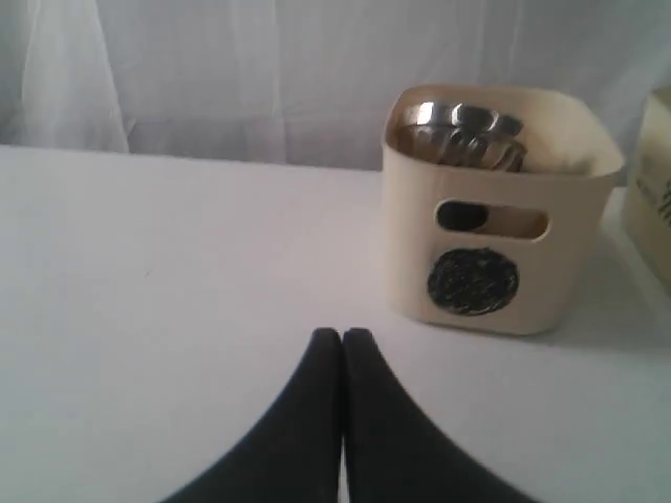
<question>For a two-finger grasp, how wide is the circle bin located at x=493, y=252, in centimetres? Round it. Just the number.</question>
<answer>15</answer>
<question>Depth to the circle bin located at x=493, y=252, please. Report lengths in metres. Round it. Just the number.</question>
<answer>0.38</answer>
